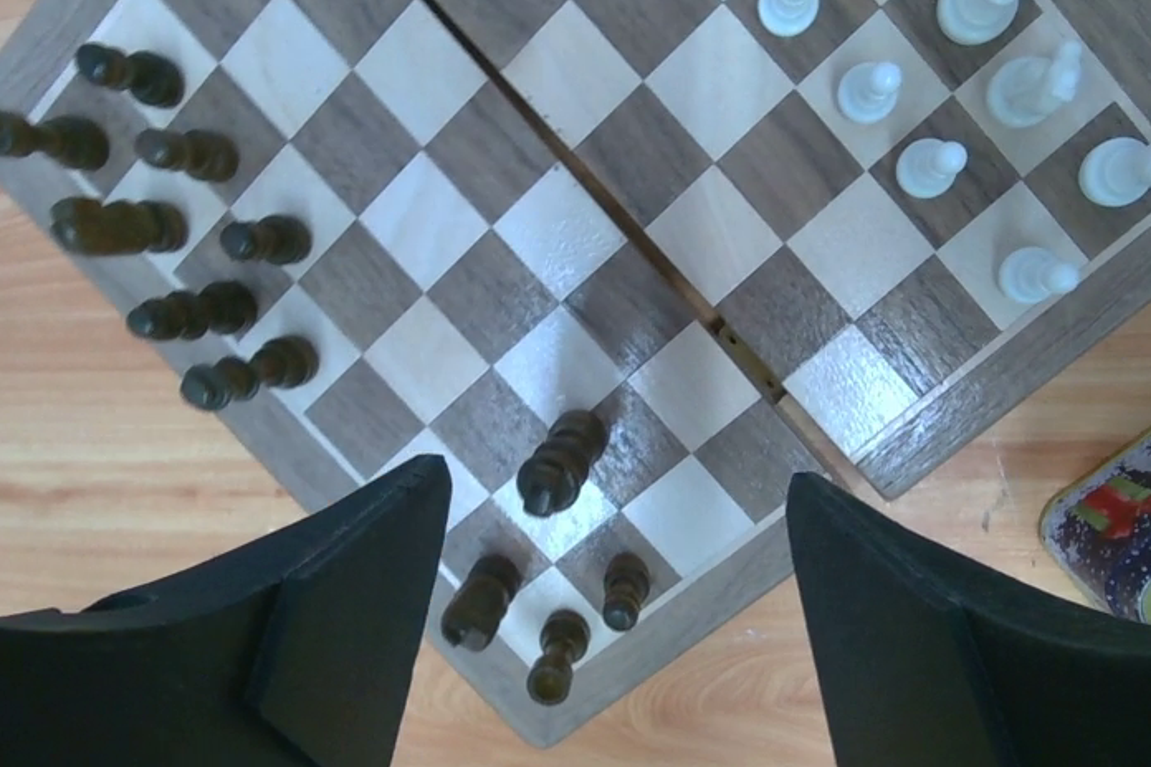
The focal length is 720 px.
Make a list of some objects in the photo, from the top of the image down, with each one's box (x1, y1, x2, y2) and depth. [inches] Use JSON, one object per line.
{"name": "white chess piece", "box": [987, 40, 1083, 129], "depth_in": 7.2}
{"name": "black chess piece", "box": [74, 43, 185, 107], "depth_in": 8.2}
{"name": "white chess piece", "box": [837, 61, 903, 124], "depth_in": 7.3}
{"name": "black chess piece", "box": [134, 129, 240, 182], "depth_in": 8.1}
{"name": "white chess piece", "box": [896, 139, 967, 200], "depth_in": 7.3}
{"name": "black chess piece", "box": [51, 197, 189, 256], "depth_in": 7.5}
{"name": "black chess piece", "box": [220, 215, 311, 264], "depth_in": 8.2}
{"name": "white chess piece", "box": [999, 248, 1082, 304], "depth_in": 7.8}
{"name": "black chess piece", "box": [126, 281, 258, 341], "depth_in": 8.5}
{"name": "black chess piece", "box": [180, 336, 318, 412], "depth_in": 8.5}
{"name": "black chess piece", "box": [516, 410, 609, 517], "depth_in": 6.8}
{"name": "black chess piece", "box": [602, 552, 652, 631], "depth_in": 8.7}
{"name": "black chess piece", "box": [440, 555, 523, 653], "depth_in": 8.1}
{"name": "black chess piece", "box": [526, 610, 590, 706], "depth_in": 9.1}

